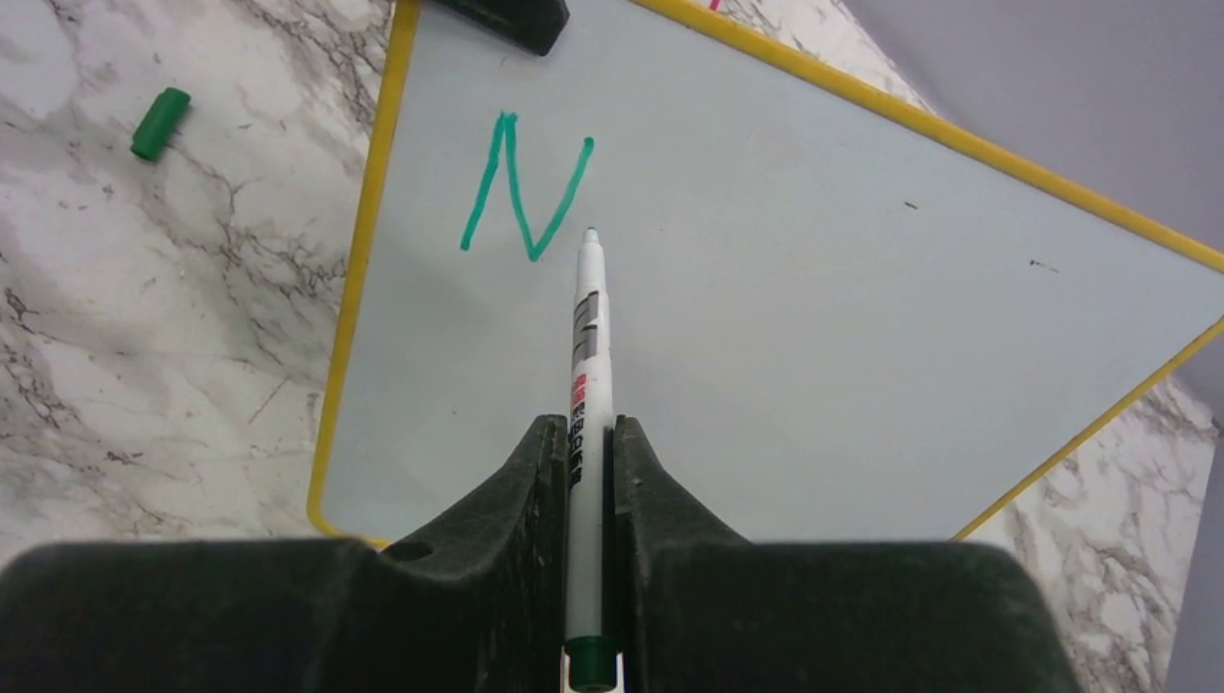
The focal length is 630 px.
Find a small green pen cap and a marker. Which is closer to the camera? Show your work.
Small green pen cap: pixel (168, 109), depth: about 33.0 cm
Marker: pixel (592, 419), depth: about 14.0 cm
Compare the depths: 14.0 < 33.0
Answer: marker
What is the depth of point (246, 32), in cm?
36.4
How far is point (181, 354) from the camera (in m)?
0.318
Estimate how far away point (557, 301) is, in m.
0.236
